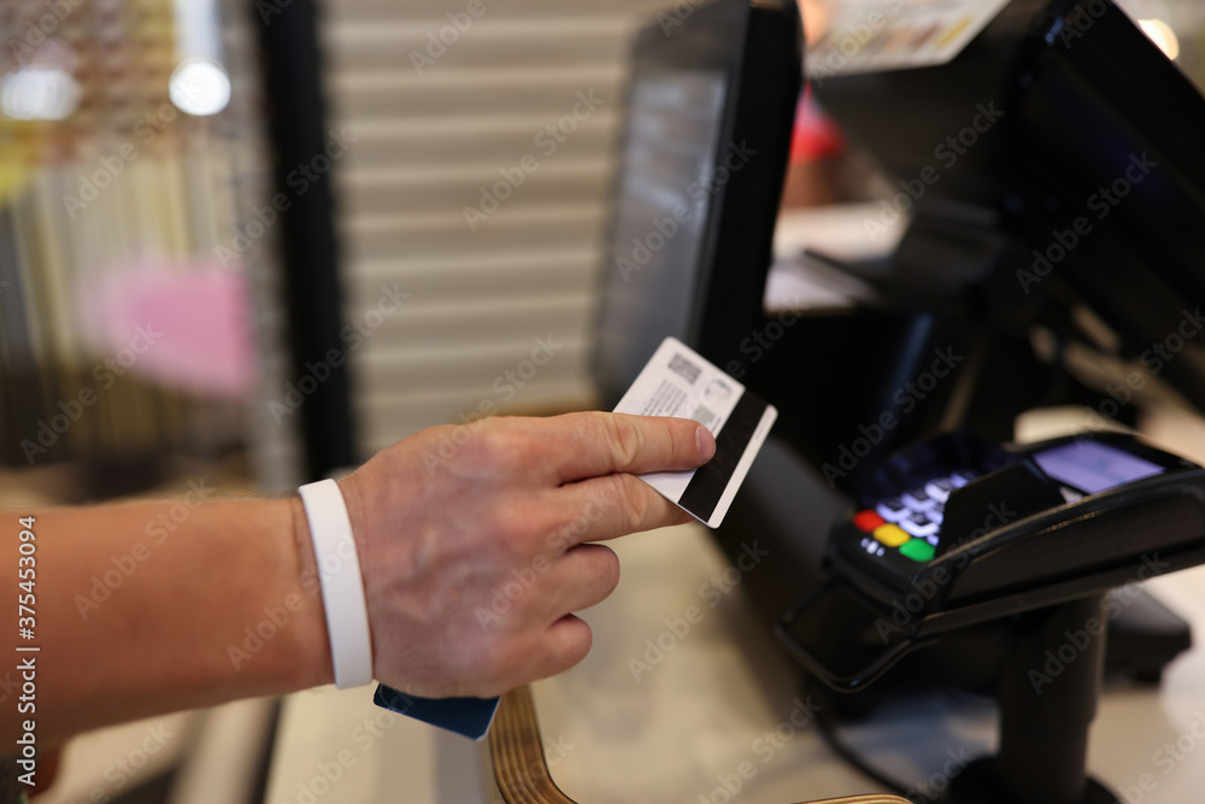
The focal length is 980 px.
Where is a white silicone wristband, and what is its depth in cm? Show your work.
Pixel: (339, 584)
Endpoints: (319, 480), (358, 685)
Size in pixels = √((358 - 319)² + (685 - 480)²) = 209 px
Physical size ≈ 6.0 cm
Distance = focal length · physical size / size in pixels = 980 · 6.0 / 209 = 28.1 cm
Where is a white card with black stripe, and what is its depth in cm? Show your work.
Pixel: (711, 410)
Endpoints: (668, 338), (728, 506)
Size in pixels = √((728 - 668)² + (506 - 338)²) = 178 px
Physical size ≈ 6.0 cm
Distance = focal length · physical size / size in pixels = 980 · 6.0 / 178 = 33.0 cm
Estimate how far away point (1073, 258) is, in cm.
39.7
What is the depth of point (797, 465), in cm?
47.4
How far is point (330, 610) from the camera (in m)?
0.279
